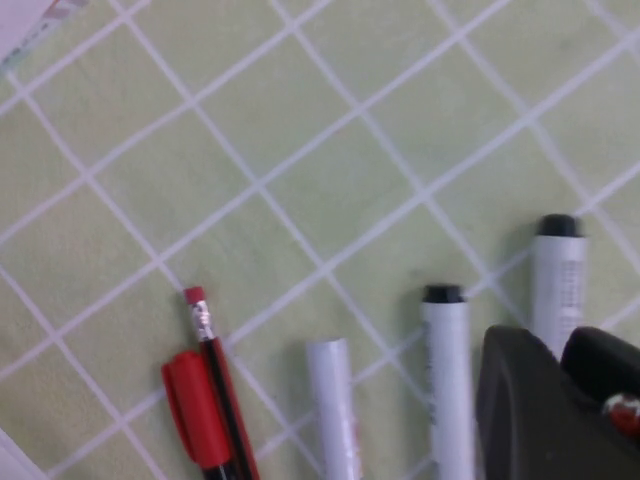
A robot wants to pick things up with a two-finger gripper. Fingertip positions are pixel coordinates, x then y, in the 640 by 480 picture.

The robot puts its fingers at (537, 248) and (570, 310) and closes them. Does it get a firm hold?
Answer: No

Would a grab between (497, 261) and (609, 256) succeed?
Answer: Yes

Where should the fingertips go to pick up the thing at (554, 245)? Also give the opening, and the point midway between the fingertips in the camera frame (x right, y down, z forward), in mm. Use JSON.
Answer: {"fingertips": [[504, 268], [602, 269]], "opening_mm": 35, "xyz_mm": [86, 7, 219]}

